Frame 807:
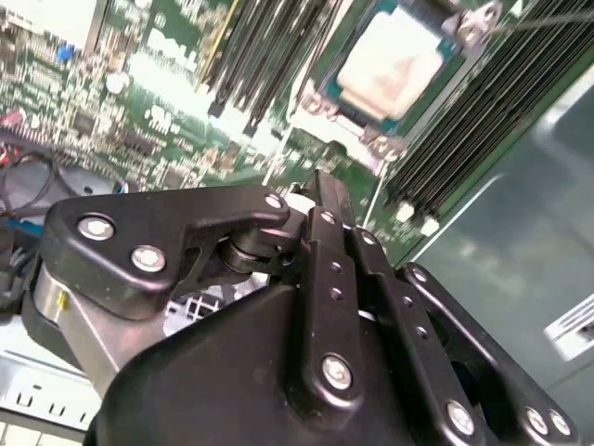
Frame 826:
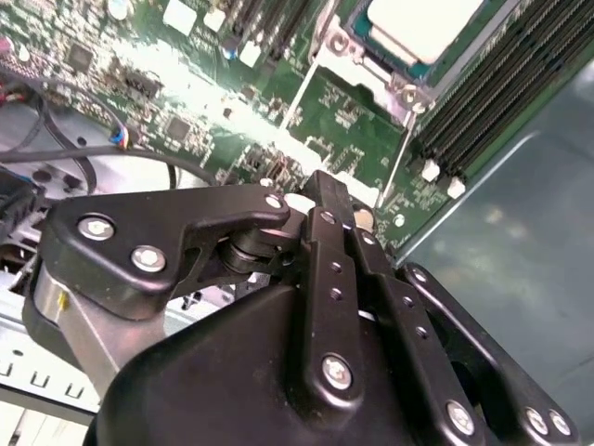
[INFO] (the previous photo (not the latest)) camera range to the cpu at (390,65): 18.6 cm.
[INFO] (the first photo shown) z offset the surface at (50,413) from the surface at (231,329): 15.7 cm.
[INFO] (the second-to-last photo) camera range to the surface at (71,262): 6.5 cm.
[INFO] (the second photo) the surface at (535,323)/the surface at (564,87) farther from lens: The surface at (535,323).
